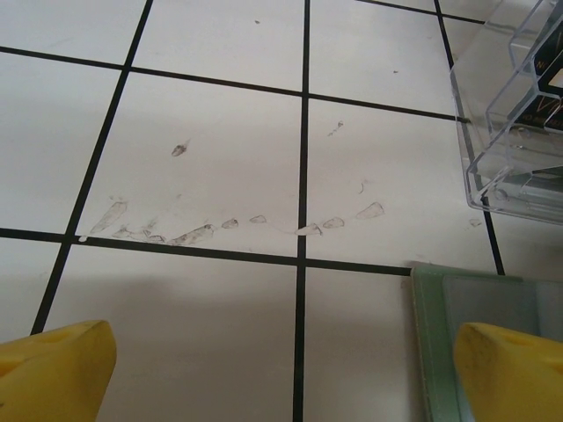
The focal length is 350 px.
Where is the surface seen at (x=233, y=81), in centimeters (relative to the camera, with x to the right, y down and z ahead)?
(-2.6, -7.4, 19.6)

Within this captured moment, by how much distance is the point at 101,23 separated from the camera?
19.9cm

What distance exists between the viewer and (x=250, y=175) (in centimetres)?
17.1

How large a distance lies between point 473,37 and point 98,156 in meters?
0.26

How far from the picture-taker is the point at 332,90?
20.4 cm

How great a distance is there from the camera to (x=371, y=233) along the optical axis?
0.17 m

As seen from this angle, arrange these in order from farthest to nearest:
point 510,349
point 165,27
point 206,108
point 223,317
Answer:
1. point 165,27
2. point 206,108
3. point 223,317
4. point 510,349

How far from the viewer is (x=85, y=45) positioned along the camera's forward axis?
0.19m

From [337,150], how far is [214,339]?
0.367ft

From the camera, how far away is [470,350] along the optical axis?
0.286 feet

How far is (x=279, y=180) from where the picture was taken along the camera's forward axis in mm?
172

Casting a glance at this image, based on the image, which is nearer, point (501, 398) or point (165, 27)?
point (501, 398)

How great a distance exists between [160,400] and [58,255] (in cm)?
7.1

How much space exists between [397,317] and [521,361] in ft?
0.27

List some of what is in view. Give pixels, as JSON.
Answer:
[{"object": "clear rack", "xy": [520, 113]}]

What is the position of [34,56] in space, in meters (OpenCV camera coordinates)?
(-0.129, -0.083, 0.182)

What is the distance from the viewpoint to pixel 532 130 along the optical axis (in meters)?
0.18

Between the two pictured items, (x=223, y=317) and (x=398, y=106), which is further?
(x=398, y=106)
